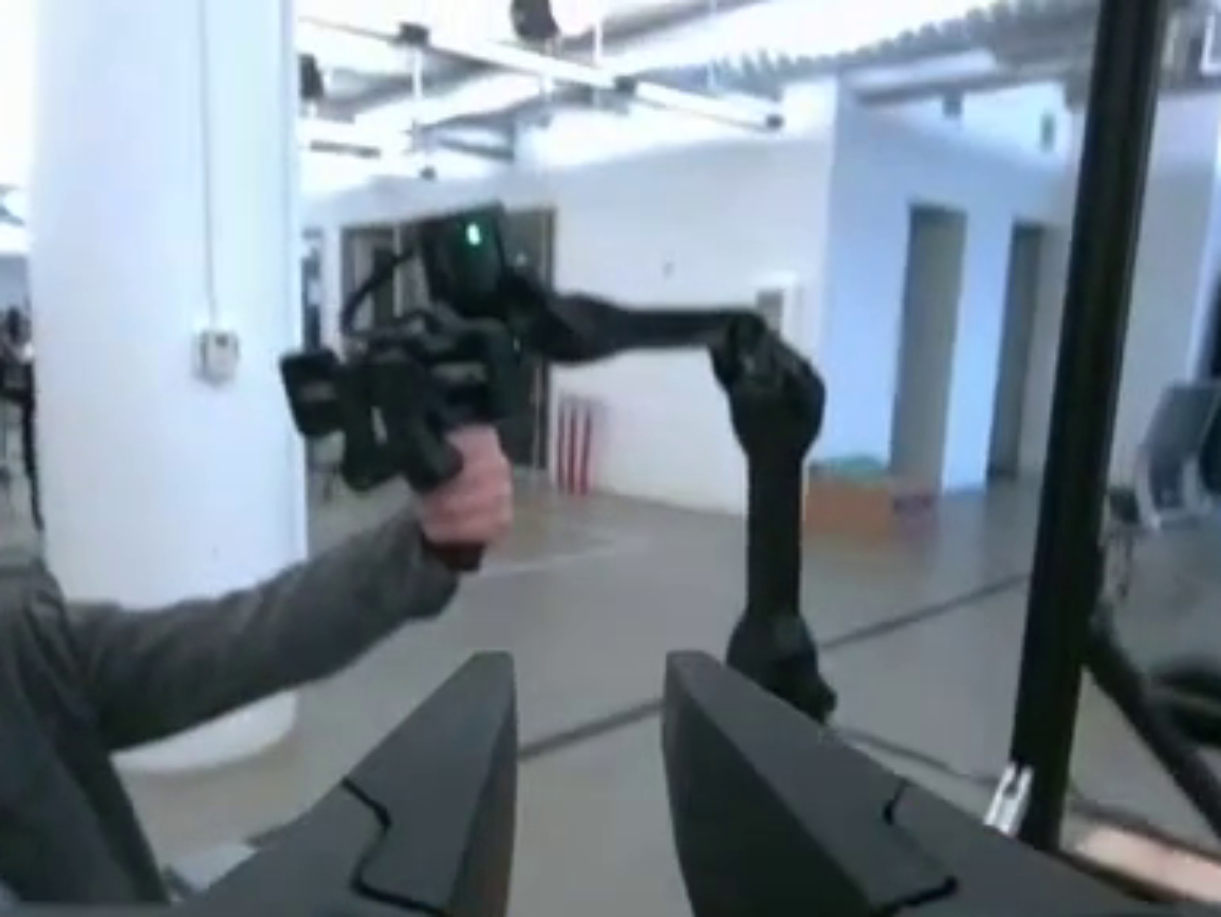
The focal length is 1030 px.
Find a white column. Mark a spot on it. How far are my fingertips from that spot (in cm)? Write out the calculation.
Where the fingertips would meet: at (605, 688), depth ≈ 10.9 cm
White column: at (166, 11), depth ≈ 239.1 cm
Forward = object depth − fingertip depth = 239.1 − 10.9 = 228.2 cm
Right of the fingertips ≈ -80.4 cm
Down from the fingertips ≈ -119.5 cm
Total distance = √(forward² + right² + down²) = √(228.2² + (-80.4)² + (-119.5)²) = 269.9 cm
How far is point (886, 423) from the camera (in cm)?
562.9
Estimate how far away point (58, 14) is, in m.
2.396
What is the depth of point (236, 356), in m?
2.593
